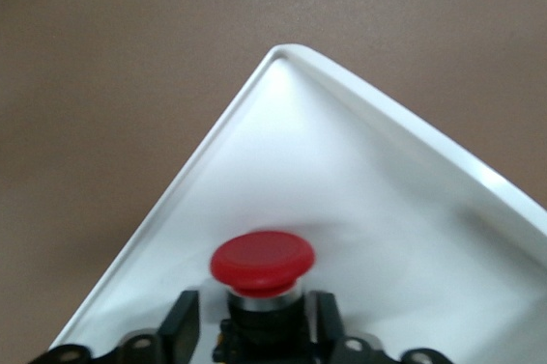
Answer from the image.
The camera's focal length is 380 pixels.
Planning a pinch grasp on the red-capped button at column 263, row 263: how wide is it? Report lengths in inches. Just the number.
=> 1.5
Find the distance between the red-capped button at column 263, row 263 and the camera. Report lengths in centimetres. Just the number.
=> 13.9
